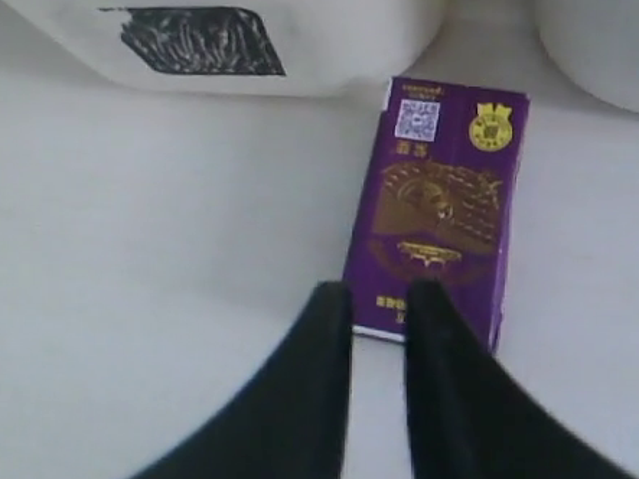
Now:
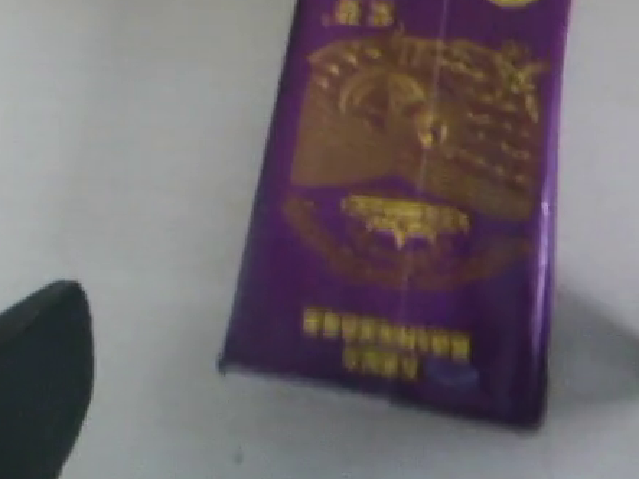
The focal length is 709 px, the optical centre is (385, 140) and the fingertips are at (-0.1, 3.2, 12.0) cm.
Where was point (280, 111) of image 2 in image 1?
[365, 197]
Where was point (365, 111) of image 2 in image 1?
[410, 199]
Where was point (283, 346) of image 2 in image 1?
[366, 313]
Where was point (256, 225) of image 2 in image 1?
[352, 253]
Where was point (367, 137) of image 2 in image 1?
[411, 212]
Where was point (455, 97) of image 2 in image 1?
[457, 194]
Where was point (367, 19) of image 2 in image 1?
[413, 152]
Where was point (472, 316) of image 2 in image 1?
[463, 301]
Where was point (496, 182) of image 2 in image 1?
[476, 238]
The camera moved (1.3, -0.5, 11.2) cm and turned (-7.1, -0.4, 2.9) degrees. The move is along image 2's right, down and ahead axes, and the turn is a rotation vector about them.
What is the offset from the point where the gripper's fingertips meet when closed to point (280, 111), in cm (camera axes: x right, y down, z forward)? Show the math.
Match in image 1: (365, 197)
Lens distortion: small
With the camera's turn undone = (365, 197) rotated by (7.1, 0.4, -2.9) degrees = (371, 110)
Parallax in x = 371 - 280 = 91 px
Pixels from centre = 371 - 385 = -14 px
Depth = (focal length · move right - pixels from centre · move ahead) / parallax = (709 · 1.3 - (-14) · 11.2) / 91 = (921.7 - (-156.8)) / 91 = 1078.5 / 91 = 11.9 cm
Right of the camera = (x - centre x) · depth / focal length = (280 - 385) · 11.9 / 709 = -1.8 cm
Down from the camera = (y - centre y) · depth / focal length = (111 - 140) · 11.9 / 709 = -0.5 cm
From the fingertips = (right, down, depth) - fingertips = (-1.8, -0.5, 11.9) - (-0.1, 3.2, 12.0) = (-1.7, -3.7, -0.1) cm
Between the fingers? no
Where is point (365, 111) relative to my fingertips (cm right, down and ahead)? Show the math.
Match in image 1: (410, 199)
Lens distortion: small
With the camera's turn undone = (410, 199) rotated by (7.1, 0.4, -2.9) degrees = (416, 110)
Parallax in x = 416 - 365 = 51 px
Pixels from centre = 416 - 385 = 31 px
Depth = (focal length · move right - pixels from centre · move ahead) / parallax = (709 · 1.3 - 31 · 11.2) / 51 = (921.7 - 347.2) / 51 = 574.5 / 51 = 11.3 cm
Right of the camera = (x - centre x) · depth / focal length = (365 - 385) · 11.3 / 709 = -0.3 cm
Down from the camera = (y - centre y) · depth / focal length = (111 - 140) · 11.3 / 709 = -0.5 cm
From the fingertips = (right, down, depth) - fingertips = (-0.3, -0.5, 11.3) - (-0.1, 3.2, 12.0) = (-0.2, -3.7, -0.7) cm
Between the fingers? no
